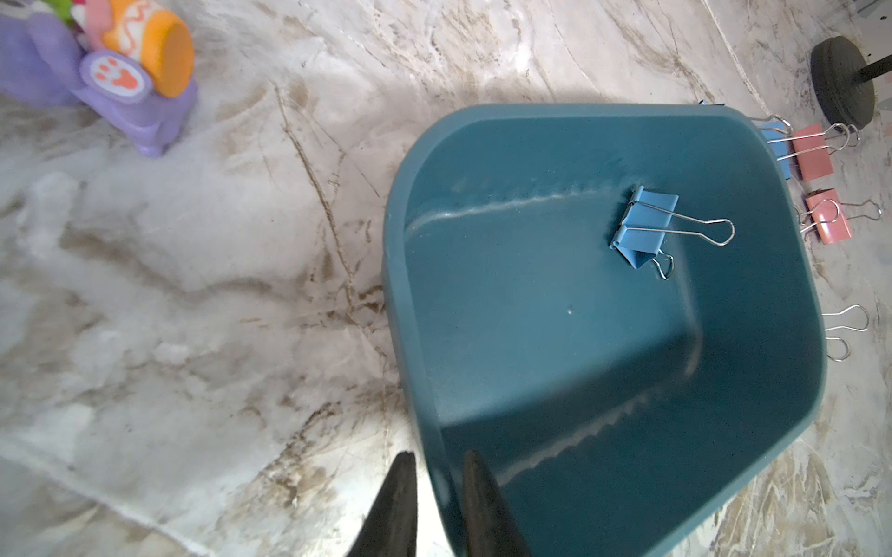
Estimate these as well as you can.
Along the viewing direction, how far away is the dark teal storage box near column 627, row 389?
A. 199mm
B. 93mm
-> A
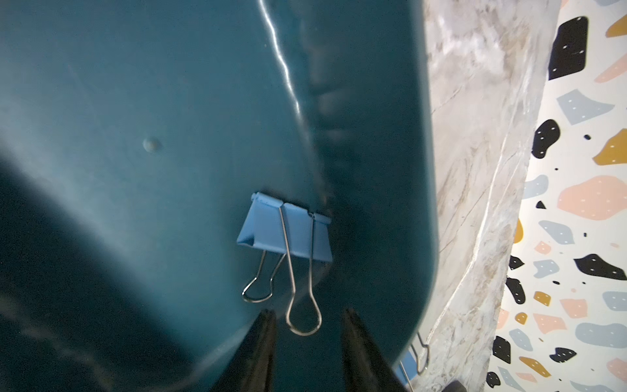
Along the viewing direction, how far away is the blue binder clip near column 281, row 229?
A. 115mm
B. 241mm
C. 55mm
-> A
